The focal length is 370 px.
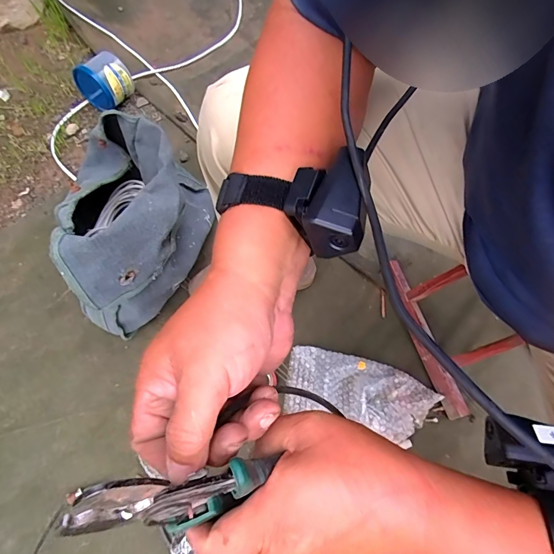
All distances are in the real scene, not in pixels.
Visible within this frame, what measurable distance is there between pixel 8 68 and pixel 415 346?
4.519 feet

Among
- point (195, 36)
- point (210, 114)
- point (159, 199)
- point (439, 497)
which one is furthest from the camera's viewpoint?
point (195, 36)

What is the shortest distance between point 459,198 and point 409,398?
0.413 m

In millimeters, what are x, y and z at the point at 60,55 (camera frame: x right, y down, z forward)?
(-683, -699, 1161)

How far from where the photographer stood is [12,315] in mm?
742

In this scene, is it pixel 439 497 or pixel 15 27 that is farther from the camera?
pixel 15 27

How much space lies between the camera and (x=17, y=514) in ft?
1.939

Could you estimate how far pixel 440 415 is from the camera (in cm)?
67.1

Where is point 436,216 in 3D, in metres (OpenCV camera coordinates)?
(0.161, -0.061, 0.378)

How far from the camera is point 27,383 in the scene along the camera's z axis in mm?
695

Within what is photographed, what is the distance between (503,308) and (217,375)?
10.80 inches

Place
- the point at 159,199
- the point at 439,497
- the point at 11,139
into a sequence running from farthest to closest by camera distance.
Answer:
the point at 11,139
the point at 159,199
the point at 439,497

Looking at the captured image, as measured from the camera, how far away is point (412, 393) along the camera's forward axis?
2.165 feet

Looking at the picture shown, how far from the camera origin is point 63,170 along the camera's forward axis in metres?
0.929

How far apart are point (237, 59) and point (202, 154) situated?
0.834 meters

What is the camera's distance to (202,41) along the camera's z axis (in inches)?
45.02

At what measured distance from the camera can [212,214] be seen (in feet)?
2.629

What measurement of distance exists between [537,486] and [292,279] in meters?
0.182

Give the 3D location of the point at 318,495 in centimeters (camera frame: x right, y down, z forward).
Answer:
(2.2, 11.7, 19.9)

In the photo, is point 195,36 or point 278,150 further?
point 195,36

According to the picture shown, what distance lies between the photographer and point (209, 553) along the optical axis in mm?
198

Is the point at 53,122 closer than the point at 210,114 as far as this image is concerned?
No

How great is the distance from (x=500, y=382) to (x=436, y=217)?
0.476m
